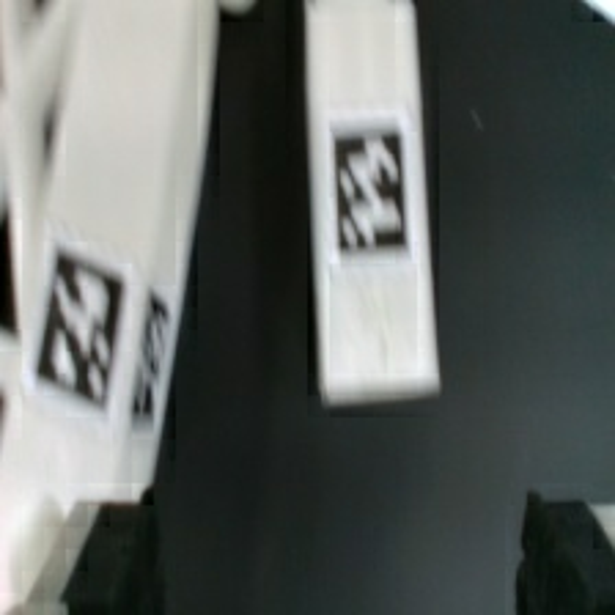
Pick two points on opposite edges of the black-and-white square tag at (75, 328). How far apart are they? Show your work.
True size ≈ 1.9 cm
Edges: (43, 323), (117, 335)
Apparent size = √((117 - 43)² + (335 - 323)²) = 75 px
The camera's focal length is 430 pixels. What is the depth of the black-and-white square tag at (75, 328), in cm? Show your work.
Distance from the camera = focal length · true size / apparent size = 430 · 1.9 / 75 = 10.9 cm
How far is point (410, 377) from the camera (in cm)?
11.5
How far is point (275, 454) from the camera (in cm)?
14.2
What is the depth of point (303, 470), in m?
0.142
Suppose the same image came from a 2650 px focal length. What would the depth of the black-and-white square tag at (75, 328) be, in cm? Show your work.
Distance from the camera = focal length · true size / apparent size = 2650 · 1.9 / 75 = 67.1 cm
